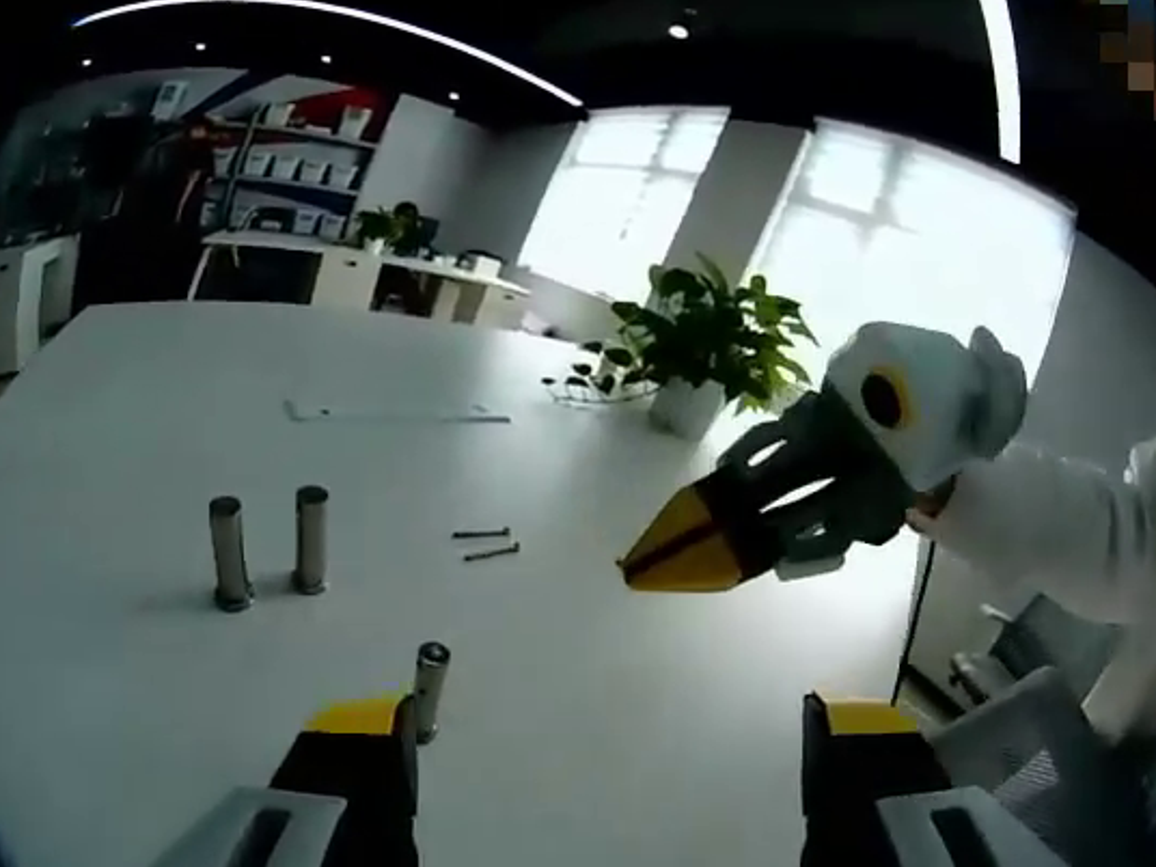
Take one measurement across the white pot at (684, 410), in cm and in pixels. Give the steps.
Physical size ≈ 13.4 cm
Opposite edges: (652, 407), (719, 412)
Size in the image = √((719 - 652)² + (412 - 407)²) = 67 px
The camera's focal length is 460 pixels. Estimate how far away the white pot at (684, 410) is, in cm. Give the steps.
Depth = focal length · physical size / size in the image = 460 · 13.4 / 67 = 92.0 cm
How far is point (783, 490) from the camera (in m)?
0.206
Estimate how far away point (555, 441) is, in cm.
60.3
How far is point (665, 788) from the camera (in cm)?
21.8
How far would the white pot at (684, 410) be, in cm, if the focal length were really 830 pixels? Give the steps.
Depth = focal length · physical size / size in the image = 830 · 13.4 / 67 = 166.0 cm
